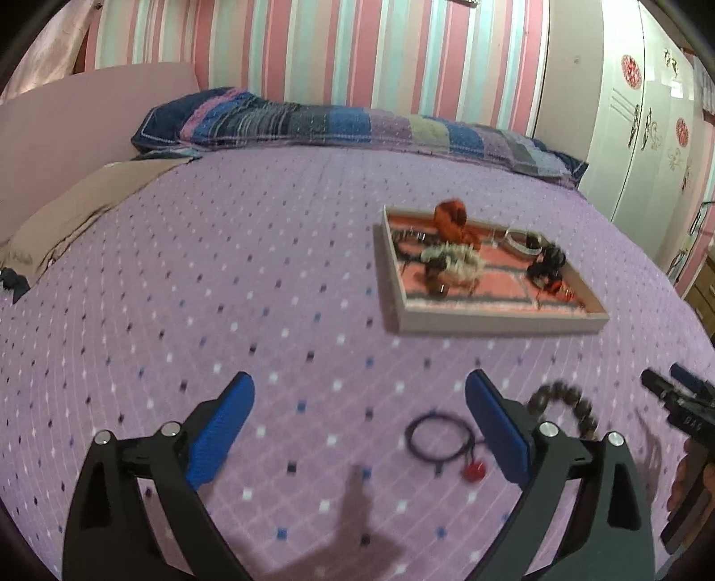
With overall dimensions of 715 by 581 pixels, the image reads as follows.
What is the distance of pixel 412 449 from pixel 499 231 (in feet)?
1.36

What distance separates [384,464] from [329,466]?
0.130 ft

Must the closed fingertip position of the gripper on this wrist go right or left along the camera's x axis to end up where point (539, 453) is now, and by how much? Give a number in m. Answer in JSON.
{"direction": "right", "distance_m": 0.053}

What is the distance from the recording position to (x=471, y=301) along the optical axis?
316mm

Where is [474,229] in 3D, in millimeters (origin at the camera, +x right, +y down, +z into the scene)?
(206, -114, 448)

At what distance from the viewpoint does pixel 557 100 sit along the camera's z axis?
1.02m

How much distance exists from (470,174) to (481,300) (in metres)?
0.69

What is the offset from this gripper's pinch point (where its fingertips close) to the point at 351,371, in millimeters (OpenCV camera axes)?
(-5, 33, 100)

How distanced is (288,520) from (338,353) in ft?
0.50

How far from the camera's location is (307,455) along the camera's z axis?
6.64 inches

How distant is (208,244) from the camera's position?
0.37 m

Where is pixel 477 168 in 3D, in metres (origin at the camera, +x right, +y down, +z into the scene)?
(0.461, -0.481, 0.916)

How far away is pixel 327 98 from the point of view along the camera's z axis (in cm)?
133.5

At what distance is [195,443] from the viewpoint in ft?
0.20

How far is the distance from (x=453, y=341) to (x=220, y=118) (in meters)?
1.26

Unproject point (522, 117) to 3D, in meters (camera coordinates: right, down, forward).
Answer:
(1.090, -1.164, 1.306)

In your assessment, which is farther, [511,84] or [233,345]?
[511,84]

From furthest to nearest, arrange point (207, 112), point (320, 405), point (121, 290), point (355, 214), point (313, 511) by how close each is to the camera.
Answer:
1. point (207, 112)
2. point (355, 214)
3. point (121, 290)
4. point (320, 405)
5. point (313, 511)

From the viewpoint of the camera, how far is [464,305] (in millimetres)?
310

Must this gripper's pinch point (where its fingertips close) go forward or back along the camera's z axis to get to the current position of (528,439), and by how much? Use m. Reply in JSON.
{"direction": "back", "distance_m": 0.068}

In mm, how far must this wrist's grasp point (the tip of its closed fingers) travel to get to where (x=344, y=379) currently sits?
102

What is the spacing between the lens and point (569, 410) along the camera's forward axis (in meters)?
0.20

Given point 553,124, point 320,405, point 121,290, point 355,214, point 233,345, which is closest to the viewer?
point 320,405

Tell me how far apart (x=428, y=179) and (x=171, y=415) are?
2.435 ft

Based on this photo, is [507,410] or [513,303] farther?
[513,303]

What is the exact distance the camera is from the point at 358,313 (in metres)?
0.29
